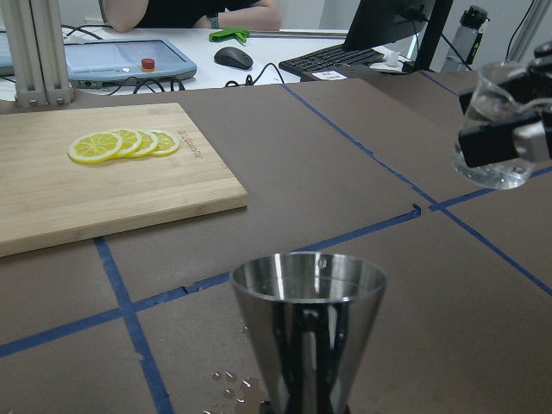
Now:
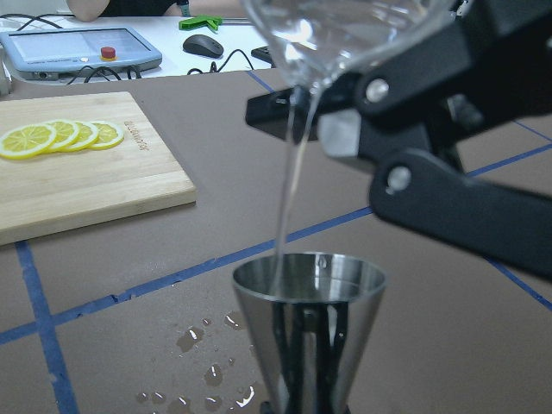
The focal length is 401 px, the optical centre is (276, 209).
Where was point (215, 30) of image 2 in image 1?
[243, 42]
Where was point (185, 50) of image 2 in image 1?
[216, 61]
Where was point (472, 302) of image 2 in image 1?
[503, 305]
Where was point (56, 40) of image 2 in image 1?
[98, 51]
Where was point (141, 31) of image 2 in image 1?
[175, 43]
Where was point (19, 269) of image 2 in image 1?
[99, 262]
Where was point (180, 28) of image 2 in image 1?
[211, 40]
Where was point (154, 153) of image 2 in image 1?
[208, 160]
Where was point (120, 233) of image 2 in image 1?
[183, 232]
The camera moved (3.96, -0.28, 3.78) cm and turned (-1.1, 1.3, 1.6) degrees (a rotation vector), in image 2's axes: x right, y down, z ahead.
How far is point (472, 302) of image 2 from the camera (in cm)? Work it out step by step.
Match in image 1: (503, 305)
Lens distortion: small
Without the rotation = (503, 305) rotated by (1.1, -1.3, -1.6) degrees = (493, 290)
Disparity in x = 493 - 472 = 21 px
Pixels from centre = 493 - 276 = 217 px
Depth = (focal length * move right - pixels from centre * move ahead) / disparity = (401 * 3.96 - 217 * 3.78) / 21 = (1587.96 - 820.26) / 21 = 767.7 / 21 = 36.6 cm
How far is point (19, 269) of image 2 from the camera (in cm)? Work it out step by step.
Match in image 1: (99, 262)
Lens distortion: small
Without the rotation = (99, 262) rotated by (1.1, -1.3, -1.6) degrees = (90, 260)
Disparity in x = 90 - 19 = 71 px
Pixels from centre = 90 - 276 = -186 px
Depth = (focal length * move right - pixels from centre * move ahead) / disparity = (401 * 3.96 - (-186) * 3.78) / 71 = (1587.96 - (-703.08)) / 71 = 2291.04 / 71 = 32.3 cm
